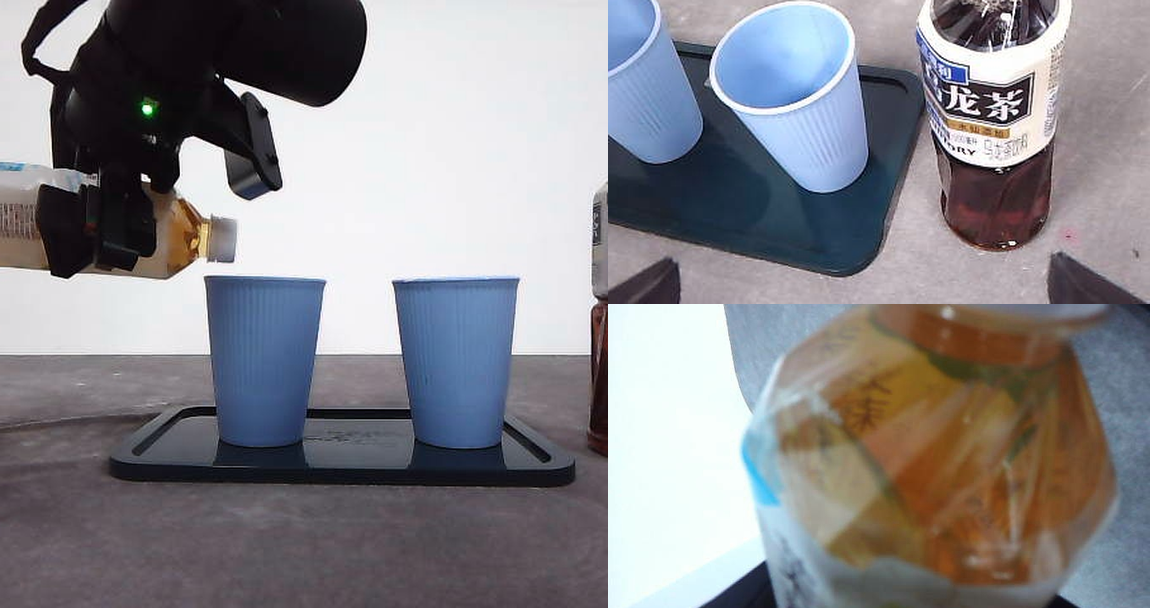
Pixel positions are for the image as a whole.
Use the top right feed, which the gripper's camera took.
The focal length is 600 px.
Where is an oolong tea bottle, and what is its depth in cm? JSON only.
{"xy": [995, 80], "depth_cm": 23.1}
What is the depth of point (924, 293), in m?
0.353
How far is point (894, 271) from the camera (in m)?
0.364
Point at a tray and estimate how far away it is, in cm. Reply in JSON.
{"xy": [712, 207], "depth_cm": 41.0}
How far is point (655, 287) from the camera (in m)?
0.109
